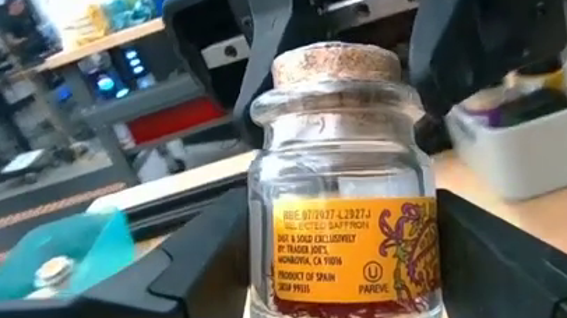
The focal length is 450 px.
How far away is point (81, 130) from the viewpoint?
440.2cm

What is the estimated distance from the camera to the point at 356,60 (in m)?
0.090

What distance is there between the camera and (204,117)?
2286 mm

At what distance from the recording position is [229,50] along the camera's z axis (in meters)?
0.198

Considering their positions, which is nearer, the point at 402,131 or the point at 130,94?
the point at 402,131

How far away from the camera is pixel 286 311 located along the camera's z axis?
84 millimetres

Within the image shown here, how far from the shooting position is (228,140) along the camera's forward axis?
9.827 feet

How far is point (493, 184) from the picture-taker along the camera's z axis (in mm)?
425

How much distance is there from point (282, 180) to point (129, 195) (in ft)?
2.301

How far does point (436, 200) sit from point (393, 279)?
0.024m

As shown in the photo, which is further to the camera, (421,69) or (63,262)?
(63,262)

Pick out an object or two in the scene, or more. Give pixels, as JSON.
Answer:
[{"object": "small clear glass spice jar", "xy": [340, 229]}]

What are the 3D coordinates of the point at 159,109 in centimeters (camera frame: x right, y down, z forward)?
(-60.2, -24.4, 222.1)

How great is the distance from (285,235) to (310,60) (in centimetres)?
3.5

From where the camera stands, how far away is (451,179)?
479mm

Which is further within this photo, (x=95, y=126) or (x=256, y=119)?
(x=95, y=126)

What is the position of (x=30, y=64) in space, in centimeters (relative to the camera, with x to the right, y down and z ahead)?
(-224.7, -83.9, 403.2)

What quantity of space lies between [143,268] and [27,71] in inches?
180.69
